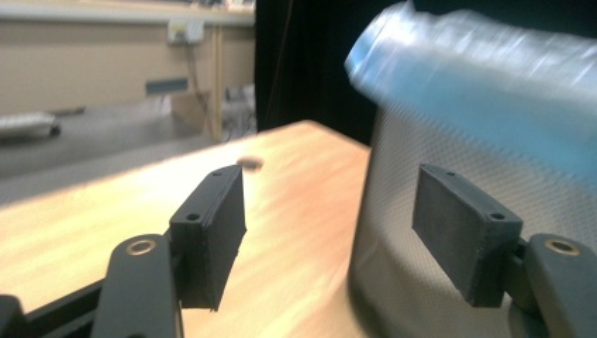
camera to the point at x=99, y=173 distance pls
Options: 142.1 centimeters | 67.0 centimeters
142.1 centimeters
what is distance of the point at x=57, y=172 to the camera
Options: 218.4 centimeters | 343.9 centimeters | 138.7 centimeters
138.7 centimeters
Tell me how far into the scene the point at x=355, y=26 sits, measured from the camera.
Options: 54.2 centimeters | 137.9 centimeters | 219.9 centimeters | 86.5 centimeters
137.9 centimeters
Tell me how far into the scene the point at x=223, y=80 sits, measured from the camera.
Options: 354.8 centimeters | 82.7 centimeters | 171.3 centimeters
171.3 centimeters
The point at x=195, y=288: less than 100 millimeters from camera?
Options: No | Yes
Yes
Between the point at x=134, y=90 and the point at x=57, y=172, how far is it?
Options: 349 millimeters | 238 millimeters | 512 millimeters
512 millimeters
